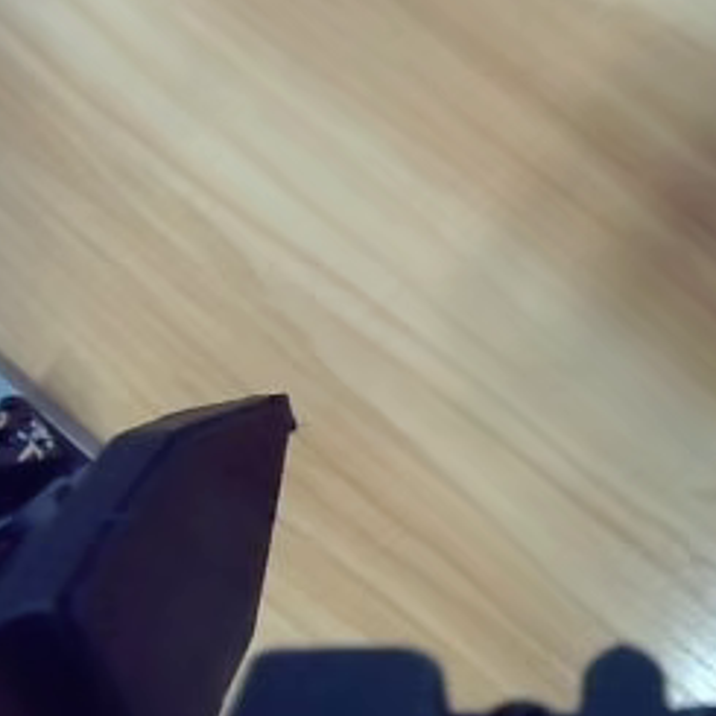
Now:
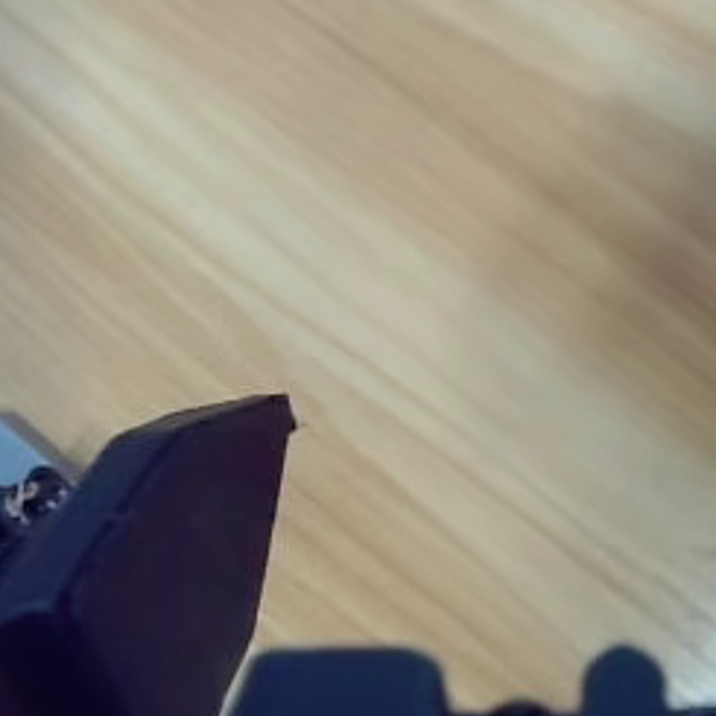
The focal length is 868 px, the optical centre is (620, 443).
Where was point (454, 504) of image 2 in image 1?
[448, 441]
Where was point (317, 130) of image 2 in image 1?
[301, 37]
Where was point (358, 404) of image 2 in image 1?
[346, 335]
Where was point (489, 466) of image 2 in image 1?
[485, 401]
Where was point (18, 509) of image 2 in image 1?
out of view
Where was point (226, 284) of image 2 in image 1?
[206, 205]
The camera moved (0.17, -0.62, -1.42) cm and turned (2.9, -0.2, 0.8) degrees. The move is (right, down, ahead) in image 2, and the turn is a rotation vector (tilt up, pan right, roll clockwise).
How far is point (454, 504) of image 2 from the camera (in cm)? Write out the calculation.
In image 1: (448, 441)
Lens distortion: small
Without the rotation = (448, 441) rotated by (-2.9, 0.2, -0.8) degrees = (451, 487)
Shift in y = 487 - 504 = -17 px
Pixels from centre = 487 - 443 = 44 px
Depth = (focal length · move down - pixels from centre · move ahead) / shift = (868 · (-0.62) - 44 · (-1.42)) / (-17) = (-538.16 - (-62.48)) / (-17) = -475.68 / (-17) = 28.0 cm
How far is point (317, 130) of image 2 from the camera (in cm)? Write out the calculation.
In image 1: (301, 37)
Lens distortion: small
Without the rotation = (301, 37) rotated by (-2.9, 0.2, -0.8) degrees = (306, 94)
Shift in y = 94 - 130 = -36 px
Pixels from centre = 94 - 443 = -349 px
Depth = (focal length · move down - pixels from centre · move ahead) / shift = (868 · (-0.62) - (-349) · (-1.42)) / (-36) = (-538.16 - 495.58) / (-36) = -1033.74 / (-36) = 28.7 cm
